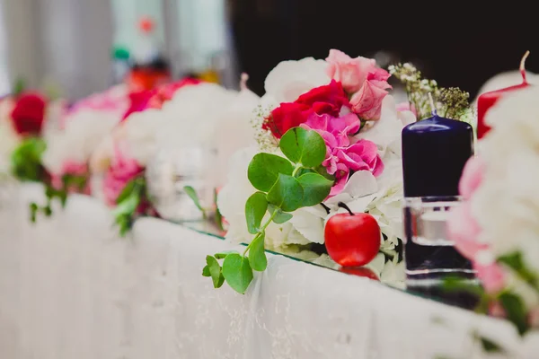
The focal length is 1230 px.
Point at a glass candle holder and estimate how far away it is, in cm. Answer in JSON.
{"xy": [431, 239], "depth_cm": 87.1}
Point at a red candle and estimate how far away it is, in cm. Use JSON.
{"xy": [494, 98], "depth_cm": 90.8}
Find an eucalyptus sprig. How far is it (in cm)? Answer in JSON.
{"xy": [274, 203], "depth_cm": 97.8}
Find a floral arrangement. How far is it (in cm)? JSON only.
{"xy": [314, 167], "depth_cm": 99.9}
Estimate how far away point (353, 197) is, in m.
1.00
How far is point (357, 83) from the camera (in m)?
1.04
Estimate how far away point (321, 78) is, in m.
1.06
